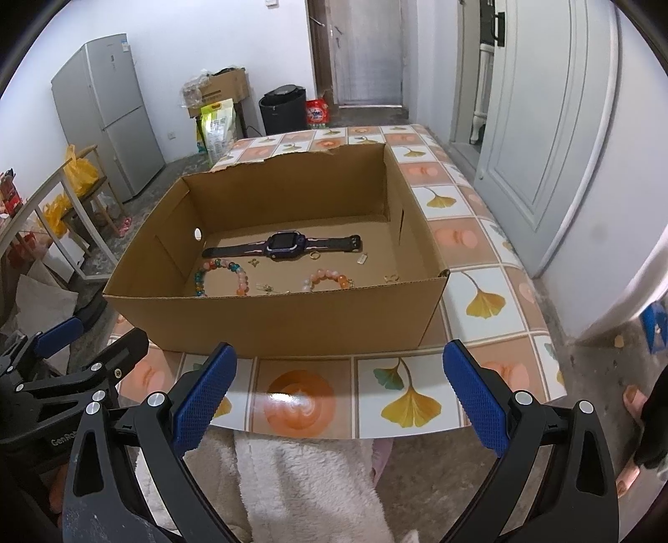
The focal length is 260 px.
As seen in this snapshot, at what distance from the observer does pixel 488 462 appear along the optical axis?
460mm

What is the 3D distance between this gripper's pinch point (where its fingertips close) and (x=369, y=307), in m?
0.046

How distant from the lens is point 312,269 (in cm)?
30.5

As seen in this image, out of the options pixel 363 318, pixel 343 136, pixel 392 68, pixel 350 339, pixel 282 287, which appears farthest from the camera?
pixel 392 68

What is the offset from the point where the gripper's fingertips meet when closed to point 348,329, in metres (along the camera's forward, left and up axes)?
(0.063, -0.004, -0.006)

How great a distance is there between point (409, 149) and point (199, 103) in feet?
6.070

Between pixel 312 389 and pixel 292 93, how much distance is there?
2.052 metres

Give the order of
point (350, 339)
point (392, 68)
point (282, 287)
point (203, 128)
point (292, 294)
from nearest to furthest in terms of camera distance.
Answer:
point (292, 294) < point (350, 339) < point (282, 287) < point (203, 128) < point (392, 68)

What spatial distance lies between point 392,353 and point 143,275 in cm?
27.8

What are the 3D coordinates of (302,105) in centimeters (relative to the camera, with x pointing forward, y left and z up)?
(159.5, 29.3, 126.9)

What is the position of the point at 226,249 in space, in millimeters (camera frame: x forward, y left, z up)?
(341, 165, 36)

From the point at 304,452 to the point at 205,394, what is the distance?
0.529 feet

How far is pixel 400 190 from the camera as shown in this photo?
0.247 meters

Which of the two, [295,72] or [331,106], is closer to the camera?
[295,72]

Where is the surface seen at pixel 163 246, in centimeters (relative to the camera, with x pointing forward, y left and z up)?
(25.9, 22.0, 3.5)

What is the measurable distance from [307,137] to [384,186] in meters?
0.418

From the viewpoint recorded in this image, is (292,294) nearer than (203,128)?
Yes

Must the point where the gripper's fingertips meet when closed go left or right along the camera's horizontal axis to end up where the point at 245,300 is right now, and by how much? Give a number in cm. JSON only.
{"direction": "left", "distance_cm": 6.5}

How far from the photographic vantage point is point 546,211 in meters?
0.691

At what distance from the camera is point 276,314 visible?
17.3 centimetres

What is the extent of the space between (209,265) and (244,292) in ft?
0.281

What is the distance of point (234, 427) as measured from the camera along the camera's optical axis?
18.7 centimetres

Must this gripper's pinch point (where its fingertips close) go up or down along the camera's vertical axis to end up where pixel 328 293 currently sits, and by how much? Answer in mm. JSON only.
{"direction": "up", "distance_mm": 25}

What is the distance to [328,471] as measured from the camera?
182 mm

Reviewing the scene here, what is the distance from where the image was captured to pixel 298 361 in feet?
0.756

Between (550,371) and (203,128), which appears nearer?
(550,371)

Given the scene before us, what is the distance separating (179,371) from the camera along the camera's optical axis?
217mm
